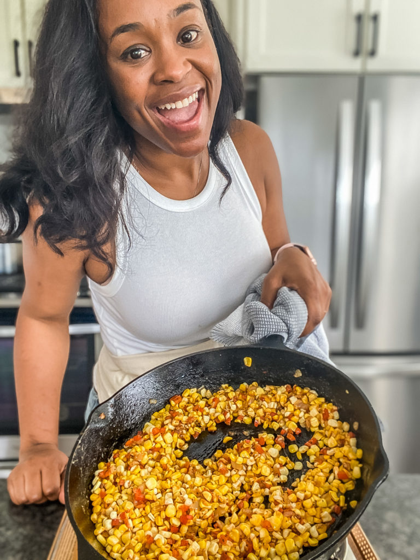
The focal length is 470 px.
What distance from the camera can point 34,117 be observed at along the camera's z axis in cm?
72

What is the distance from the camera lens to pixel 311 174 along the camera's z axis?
1.73m

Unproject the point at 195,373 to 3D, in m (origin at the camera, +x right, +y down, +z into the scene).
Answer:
(-0.02, 0.15, 0.75)

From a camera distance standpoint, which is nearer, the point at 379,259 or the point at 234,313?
the point at 234,313

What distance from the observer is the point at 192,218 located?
2.76ft

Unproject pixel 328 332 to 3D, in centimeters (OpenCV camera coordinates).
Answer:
(47, 21, 186)

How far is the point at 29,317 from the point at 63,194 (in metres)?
0.24

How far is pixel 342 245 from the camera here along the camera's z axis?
178cm

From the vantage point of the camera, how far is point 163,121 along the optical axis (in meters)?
0.70

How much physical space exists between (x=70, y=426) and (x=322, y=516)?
1.41 metres

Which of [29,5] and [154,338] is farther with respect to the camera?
[29,5]

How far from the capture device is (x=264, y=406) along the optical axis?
28.6 inches

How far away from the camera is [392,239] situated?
1788 millimetres

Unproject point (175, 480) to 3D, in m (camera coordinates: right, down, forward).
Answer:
(-0.05, 0.27, 0.63)

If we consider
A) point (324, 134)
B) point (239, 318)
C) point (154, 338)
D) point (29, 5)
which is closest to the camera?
point (239, 318)

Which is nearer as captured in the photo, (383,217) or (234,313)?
(234,313)

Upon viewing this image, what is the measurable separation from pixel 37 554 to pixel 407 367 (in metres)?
1.62

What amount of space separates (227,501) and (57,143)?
56 centimetres

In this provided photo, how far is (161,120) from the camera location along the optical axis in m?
0.70

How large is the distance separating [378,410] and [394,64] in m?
1.32

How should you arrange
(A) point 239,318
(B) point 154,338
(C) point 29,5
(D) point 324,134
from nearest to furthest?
(A) point 239,318, (B) point 154,338, (C) point 29,5, (D) point 324,134

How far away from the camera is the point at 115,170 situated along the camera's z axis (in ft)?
2.50

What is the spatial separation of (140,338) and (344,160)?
1158 millimetres
